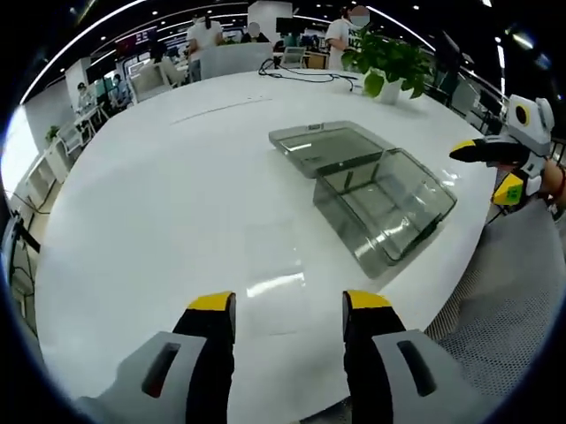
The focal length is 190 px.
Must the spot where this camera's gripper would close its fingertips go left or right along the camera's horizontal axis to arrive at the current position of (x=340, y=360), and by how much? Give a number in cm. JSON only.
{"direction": "right", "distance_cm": 3.8}

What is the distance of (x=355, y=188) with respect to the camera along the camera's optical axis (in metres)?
0.23

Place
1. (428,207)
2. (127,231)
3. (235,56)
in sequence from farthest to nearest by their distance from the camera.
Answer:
(235,56), (428,207), (127,231)

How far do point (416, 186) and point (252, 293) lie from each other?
0.814 ft

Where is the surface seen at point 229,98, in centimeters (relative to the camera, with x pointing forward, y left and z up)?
(46.1, 17.2, 33.4)

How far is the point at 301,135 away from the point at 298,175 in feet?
0.22

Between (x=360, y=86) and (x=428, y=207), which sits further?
(x=360, y=86)

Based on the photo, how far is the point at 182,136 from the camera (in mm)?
313

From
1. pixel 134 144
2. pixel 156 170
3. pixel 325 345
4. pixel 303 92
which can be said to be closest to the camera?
pixel 325 345

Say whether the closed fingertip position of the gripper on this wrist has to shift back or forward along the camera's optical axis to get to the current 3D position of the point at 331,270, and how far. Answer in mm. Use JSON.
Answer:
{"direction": "forward", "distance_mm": 45}

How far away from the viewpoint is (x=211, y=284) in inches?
5.78

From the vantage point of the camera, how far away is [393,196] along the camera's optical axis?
8.77 inches

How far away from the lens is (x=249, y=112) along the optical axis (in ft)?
1.24

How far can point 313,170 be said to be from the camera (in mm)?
185

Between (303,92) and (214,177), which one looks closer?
(214,177)

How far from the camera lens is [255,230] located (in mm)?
185

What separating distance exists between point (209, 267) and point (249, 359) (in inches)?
3.58

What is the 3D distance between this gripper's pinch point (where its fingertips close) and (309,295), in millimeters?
36

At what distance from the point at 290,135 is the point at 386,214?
16.9cm

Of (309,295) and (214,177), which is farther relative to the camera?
(214,177)

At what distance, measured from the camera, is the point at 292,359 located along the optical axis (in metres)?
0.11

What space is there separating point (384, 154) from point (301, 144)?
112 millimetres

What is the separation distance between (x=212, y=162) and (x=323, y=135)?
0.17 m

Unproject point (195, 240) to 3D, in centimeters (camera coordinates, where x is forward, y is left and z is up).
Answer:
(17.3, 9.5, -3.0)

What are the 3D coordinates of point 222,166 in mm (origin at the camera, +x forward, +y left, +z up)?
(248, 92, 63)

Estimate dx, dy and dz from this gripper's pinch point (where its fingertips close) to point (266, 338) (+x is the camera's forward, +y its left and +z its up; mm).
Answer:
(6, 20, -42)

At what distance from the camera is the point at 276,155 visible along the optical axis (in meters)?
0.27
